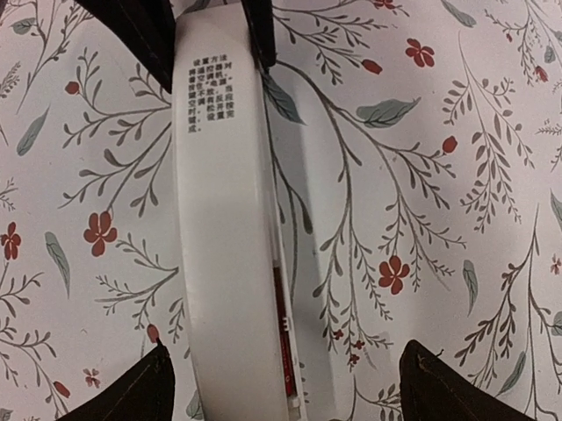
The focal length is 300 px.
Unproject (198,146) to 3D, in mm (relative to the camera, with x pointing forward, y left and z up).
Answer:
(87, 25, 19)

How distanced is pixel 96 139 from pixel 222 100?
0.072 m

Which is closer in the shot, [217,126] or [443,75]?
[217,126]

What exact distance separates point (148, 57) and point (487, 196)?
148 millimetres

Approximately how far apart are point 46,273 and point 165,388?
3.20 inches

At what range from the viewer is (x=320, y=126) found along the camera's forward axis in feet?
0.382

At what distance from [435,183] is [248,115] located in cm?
8.1

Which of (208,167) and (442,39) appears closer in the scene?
(208,167)

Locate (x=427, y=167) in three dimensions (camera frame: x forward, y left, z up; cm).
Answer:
(11.5, -6.1, 1.7)

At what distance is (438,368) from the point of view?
6.9 cm

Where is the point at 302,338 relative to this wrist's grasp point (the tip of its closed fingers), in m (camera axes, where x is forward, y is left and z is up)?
(0.014, -0.006, 0.002)

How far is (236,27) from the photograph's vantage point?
0.090m

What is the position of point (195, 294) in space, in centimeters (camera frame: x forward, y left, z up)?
(8.4, 2.6, -2.5)

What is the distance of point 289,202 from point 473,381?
4.82 inches

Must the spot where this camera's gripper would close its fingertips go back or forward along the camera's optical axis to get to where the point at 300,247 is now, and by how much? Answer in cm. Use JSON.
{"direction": "forward", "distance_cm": 1.8}

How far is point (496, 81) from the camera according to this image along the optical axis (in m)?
0.121

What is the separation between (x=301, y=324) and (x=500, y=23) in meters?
0.205

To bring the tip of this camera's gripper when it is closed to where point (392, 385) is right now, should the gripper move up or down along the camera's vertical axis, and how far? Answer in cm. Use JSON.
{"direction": "down", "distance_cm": 2.3}

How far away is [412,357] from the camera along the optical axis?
83mm

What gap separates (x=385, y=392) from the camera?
105 mm

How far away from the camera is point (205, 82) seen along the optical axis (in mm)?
88

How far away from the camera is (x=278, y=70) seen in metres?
0.119

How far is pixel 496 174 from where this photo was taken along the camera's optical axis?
0.116 m

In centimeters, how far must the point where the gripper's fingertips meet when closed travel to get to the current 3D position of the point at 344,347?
2.7
